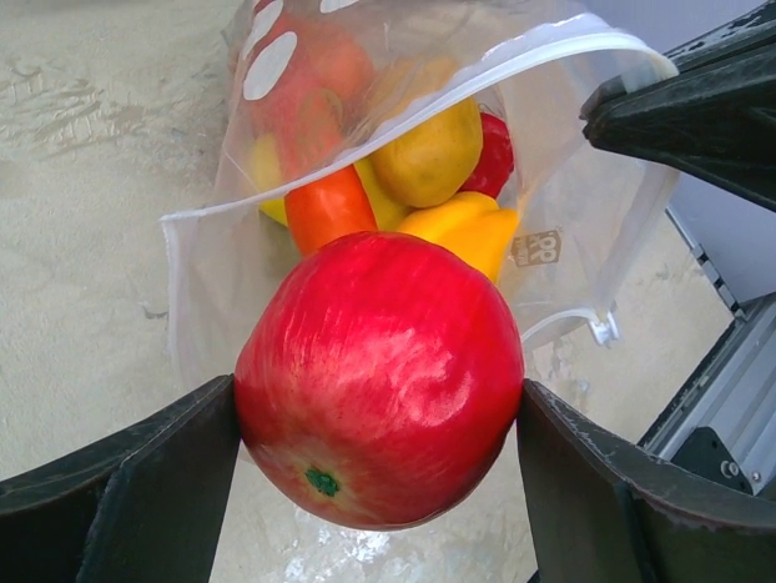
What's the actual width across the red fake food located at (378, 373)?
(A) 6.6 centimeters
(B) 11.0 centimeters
A
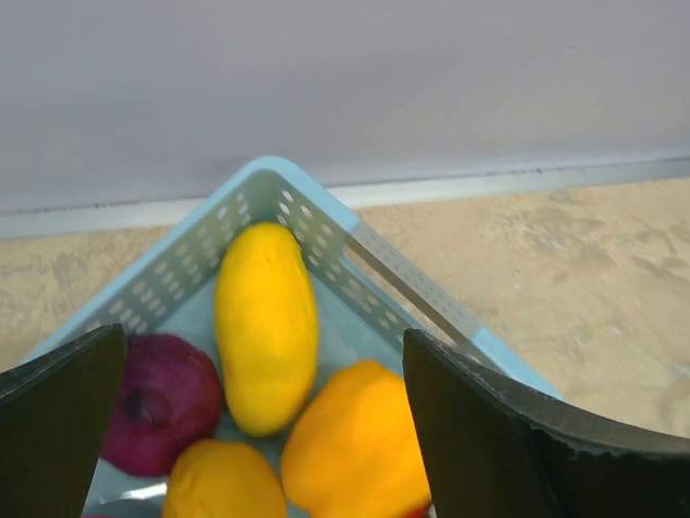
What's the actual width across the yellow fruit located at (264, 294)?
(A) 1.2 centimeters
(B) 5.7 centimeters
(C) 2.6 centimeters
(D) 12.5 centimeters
B
